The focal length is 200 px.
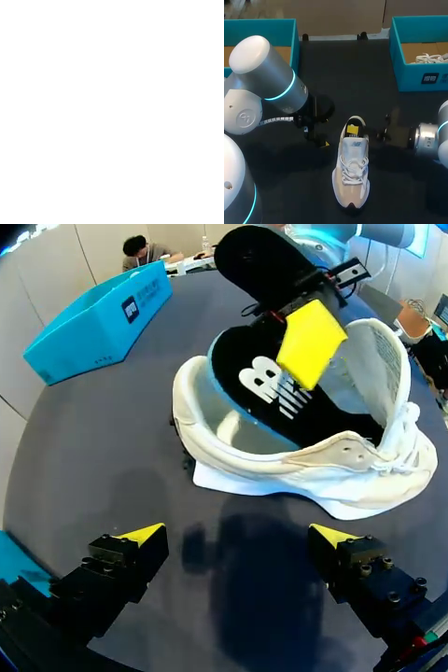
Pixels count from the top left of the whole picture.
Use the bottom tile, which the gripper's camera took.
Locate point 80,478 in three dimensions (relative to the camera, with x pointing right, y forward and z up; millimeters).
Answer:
(-210, 231, -42)

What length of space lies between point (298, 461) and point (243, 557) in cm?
11.7

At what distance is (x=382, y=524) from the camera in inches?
6.20

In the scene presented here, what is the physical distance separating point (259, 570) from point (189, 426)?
14.7 centimetres

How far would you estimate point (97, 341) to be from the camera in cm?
27.7

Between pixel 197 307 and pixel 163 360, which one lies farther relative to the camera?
pixel 197 307

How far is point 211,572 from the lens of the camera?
166 mm

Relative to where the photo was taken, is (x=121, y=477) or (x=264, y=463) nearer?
(x=264, y=463)

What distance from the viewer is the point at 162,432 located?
0.797ft

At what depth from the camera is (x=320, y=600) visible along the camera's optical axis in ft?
0.448

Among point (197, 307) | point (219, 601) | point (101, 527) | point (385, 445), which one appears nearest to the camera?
point (385, 445)

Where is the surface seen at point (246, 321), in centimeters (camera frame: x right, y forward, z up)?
(4.2, 34.0, 25.7)

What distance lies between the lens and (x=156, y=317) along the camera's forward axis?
405mm

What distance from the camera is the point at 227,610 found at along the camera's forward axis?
14.6 centimetres

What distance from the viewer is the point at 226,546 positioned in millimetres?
177

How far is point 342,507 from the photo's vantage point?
0.509 ft

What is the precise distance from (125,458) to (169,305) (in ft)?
1.510

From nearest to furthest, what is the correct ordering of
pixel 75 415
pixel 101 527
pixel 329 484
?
pixel 329 484
pixel 101 527
pixel 75 415

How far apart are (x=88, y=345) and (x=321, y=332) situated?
405 mm

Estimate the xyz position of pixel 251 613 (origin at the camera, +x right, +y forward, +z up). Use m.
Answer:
(0.024, 0.142, -0.163)

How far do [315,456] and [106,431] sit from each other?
10.90 inches

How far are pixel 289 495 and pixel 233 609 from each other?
13.3 centimetres
